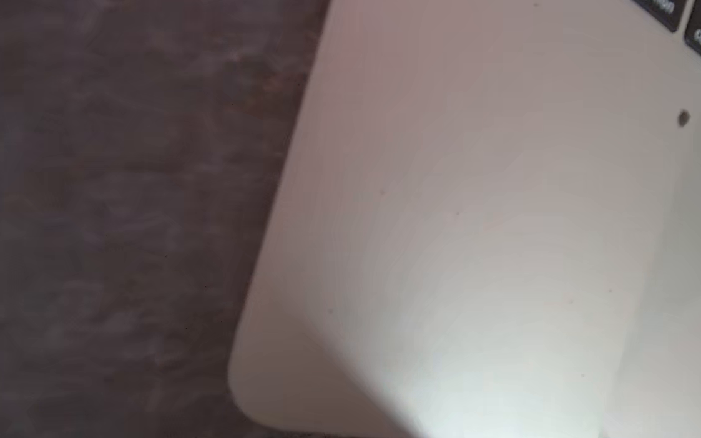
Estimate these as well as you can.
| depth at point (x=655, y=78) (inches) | 3.4 |
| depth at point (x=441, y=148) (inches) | 3.1 |
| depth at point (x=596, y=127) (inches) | 3.3 |
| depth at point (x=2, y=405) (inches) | 2.9 |
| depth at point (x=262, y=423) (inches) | 3.2 |
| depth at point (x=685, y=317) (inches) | 3.7 |
